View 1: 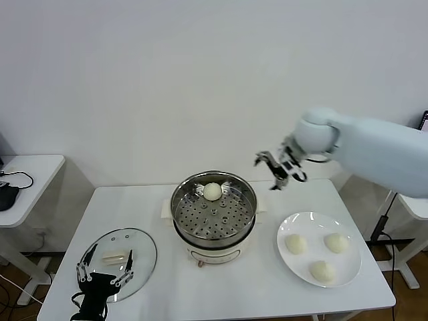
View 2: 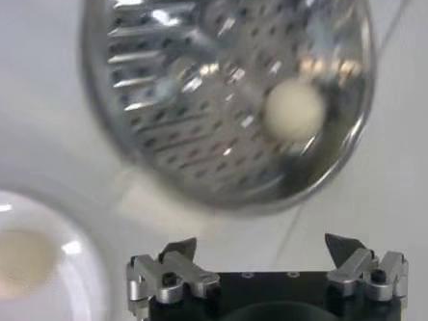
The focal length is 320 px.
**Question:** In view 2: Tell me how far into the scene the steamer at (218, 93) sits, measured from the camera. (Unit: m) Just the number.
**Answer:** 0.349

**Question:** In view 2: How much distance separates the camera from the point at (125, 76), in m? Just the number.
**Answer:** 0.311

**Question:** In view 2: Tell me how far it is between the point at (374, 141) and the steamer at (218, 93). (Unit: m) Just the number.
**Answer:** 0.427

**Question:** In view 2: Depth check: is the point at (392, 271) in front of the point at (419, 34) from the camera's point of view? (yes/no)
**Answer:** yes

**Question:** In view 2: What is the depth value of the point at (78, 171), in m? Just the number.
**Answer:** 0.439

